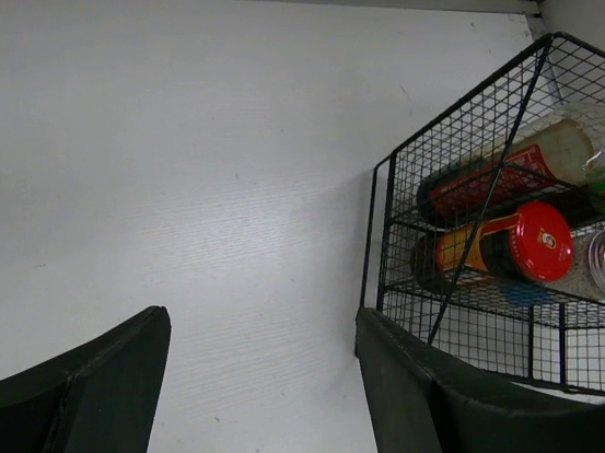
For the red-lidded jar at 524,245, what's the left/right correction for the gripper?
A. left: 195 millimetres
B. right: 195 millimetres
B
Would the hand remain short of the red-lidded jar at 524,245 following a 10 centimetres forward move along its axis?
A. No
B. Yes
B
